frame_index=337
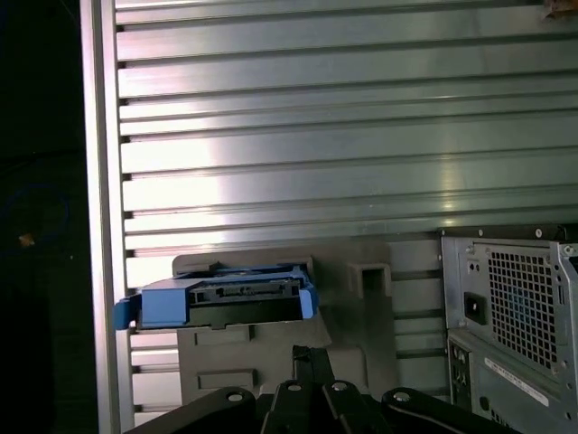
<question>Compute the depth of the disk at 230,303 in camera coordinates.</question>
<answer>About 8.3 inches.</answer>
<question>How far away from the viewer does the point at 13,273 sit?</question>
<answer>About 46.2 inches.</answer>
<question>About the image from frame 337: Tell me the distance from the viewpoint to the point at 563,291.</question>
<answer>About 7.7 inches.</answer>
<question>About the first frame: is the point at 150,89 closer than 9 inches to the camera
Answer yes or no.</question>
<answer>No.</answer>
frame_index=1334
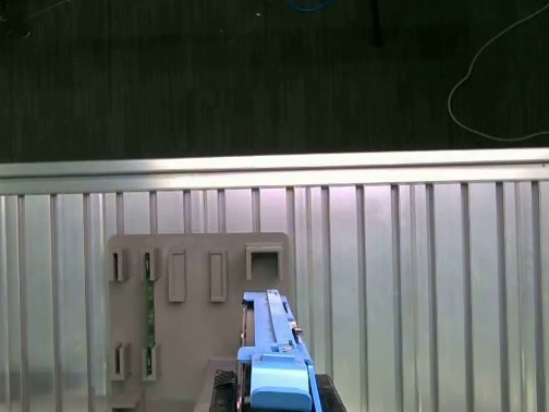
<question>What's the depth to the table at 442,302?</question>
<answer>About 19.9 inches.</answer>
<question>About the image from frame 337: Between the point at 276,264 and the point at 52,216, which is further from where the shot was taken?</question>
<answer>The point at 52,216.</answer>
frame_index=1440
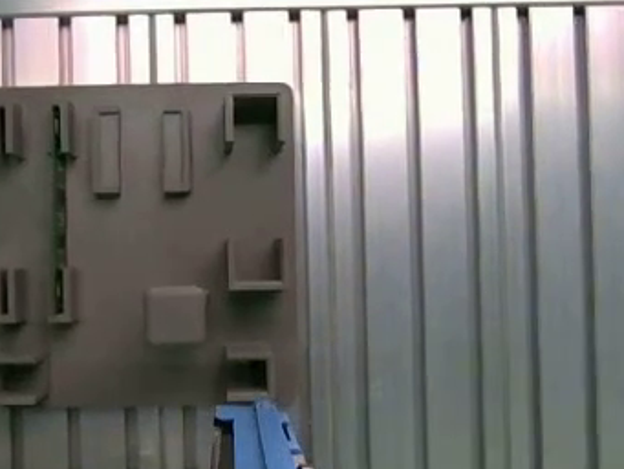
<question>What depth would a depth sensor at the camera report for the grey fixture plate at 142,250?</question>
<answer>About 18.7 inches.</answer>
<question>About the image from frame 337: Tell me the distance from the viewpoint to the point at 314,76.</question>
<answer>About 14.6 inches.</answer>
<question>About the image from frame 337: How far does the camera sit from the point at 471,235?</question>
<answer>About 11.7 inches.</answer>
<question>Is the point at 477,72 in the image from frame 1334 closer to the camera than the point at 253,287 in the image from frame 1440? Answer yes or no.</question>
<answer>No.</answer>
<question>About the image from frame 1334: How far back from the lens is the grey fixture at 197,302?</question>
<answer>About 18.9 inches.</answer>
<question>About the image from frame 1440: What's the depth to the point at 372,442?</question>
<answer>About 19.8 inches.</answer>
